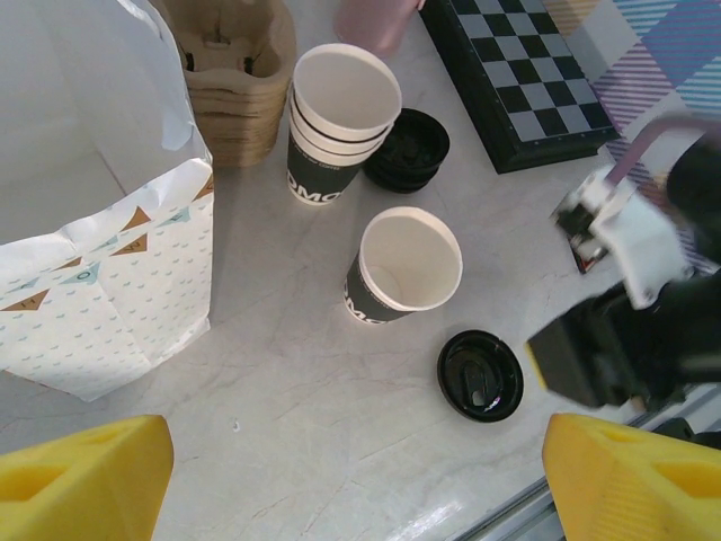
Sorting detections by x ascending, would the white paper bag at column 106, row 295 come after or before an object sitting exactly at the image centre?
before

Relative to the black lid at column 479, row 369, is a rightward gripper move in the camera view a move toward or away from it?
toward

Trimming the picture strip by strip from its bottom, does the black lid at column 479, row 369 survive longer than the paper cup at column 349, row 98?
no

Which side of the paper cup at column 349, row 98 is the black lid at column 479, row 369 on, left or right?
right

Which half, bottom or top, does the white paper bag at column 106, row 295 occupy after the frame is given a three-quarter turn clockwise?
bottom

